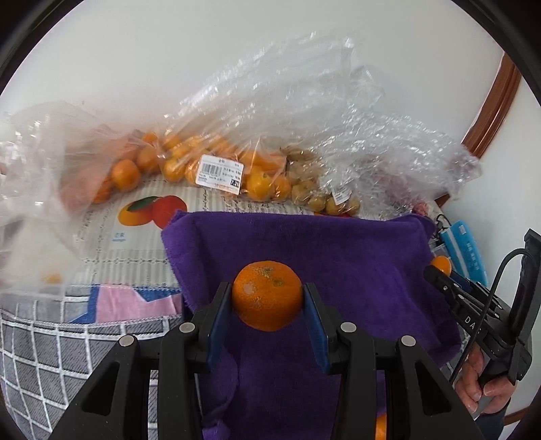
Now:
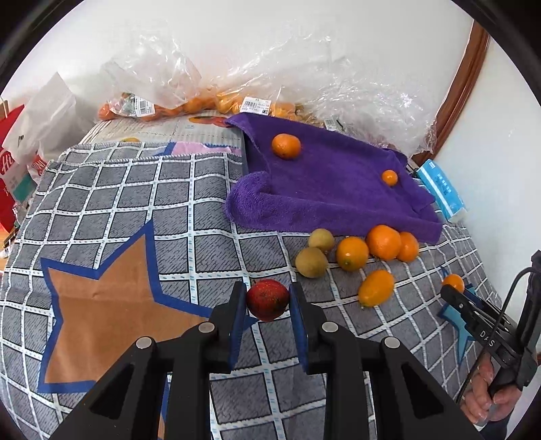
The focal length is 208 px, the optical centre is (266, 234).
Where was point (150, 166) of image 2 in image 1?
[78, 341]
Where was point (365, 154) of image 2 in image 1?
[386, 238]
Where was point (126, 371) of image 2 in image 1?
on the gripper
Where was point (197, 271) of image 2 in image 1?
out of view
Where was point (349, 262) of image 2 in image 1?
out of view
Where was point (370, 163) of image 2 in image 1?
[391, 253]
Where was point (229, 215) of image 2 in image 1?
out of view
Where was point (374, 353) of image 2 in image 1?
on the gripper
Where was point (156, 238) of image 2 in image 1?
out of view
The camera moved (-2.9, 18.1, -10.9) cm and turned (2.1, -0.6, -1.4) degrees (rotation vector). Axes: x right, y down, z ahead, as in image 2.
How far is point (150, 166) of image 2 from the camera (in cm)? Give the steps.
Match in image 1: (78, 341)
Lens distortion: too large to triangulate
Depth ≈ 21.6 cm
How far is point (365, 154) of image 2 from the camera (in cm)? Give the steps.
Match in image 1: (386, 238)
Lens distortion: too large to triangulate
Depth ≈ 36.3 cm
